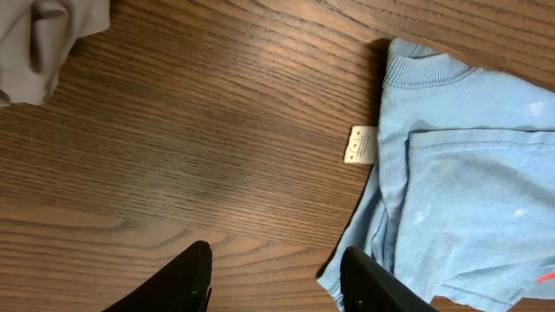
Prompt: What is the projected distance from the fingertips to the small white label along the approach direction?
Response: approx. 10.4 centimetres

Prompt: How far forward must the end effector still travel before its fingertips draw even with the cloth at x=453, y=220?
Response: approx. 9.1 centimetres

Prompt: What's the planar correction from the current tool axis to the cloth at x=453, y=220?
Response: right by 12.7 centimetres, down by 5.8 centimetres

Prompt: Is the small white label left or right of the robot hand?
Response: right

